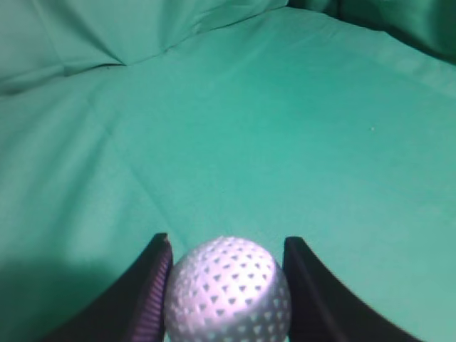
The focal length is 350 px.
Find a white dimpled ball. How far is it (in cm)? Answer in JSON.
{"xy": [228, 288], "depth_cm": 9.2}
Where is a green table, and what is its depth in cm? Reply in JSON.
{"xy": [285, 127], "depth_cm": 32.5}
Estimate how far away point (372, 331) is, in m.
0.066
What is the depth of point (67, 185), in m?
0.282
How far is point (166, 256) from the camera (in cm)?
10.0
